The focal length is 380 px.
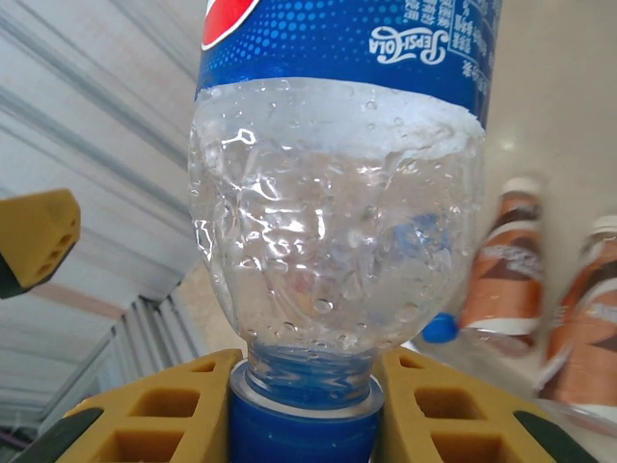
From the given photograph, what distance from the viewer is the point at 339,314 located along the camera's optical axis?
63 millimetres

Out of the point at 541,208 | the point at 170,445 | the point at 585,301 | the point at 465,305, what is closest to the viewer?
the point at 170,445

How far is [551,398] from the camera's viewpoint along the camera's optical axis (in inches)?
10.05

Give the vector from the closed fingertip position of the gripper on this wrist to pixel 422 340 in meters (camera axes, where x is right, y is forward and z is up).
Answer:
(0.114, 0.280, -0.076)

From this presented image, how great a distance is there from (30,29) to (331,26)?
1.771 feet

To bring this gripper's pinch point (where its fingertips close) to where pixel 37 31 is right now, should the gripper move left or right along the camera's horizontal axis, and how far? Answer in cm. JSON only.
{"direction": "left", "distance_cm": 31.9}

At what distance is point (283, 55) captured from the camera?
65 millimetres

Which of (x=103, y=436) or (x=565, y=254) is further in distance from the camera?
(x=565, y=254)

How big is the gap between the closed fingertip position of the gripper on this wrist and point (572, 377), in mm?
243

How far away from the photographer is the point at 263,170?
65mm

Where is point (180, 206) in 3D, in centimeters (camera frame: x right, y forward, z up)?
(-21.6, 65.2, 3.8)

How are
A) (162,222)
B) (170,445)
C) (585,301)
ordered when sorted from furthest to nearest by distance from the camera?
1. (162,222)
2. (585,301)
3. (170,445)

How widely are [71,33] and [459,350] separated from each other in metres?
0.569

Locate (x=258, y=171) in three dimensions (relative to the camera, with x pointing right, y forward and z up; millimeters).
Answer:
(-8, 66, 10)

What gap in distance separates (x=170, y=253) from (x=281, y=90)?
2.189 ft

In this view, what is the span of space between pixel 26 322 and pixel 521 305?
0.697 metres

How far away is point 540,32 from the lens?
460mm

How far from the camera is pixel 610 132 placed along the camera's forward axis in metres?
0.363

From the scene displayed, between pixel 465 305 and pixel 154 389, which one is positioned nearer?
pixel 154 389

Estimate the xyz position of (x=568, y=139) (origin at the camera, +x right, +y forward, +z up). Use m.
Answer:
(0.267, 0.383, 0.091)

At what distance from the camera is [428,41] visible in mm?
63

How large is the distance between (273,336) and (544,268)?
14.02 inches

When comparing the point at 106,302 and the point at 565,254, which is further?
the point at 106,302

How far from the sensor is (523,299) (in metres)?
0.292

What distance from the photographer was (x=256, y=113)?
0.067 metres

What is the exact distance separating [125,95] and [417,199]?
0.565m

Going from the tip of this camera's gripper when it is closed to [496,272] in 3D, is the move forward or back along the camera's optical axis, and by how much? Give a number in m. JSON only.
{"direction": "forward", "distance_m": 0.213}
